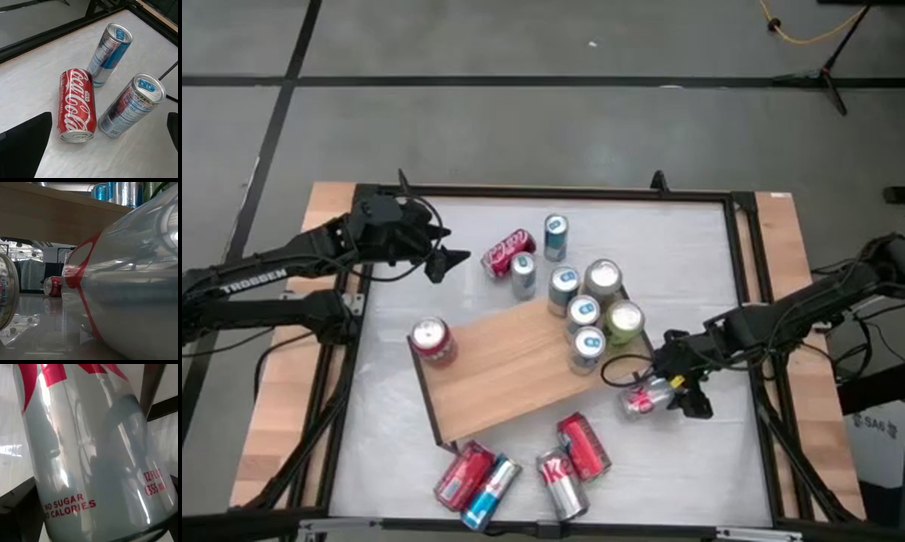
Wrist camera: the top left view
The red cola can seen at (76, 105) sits 14.3 cm from the gripper's fingertips.
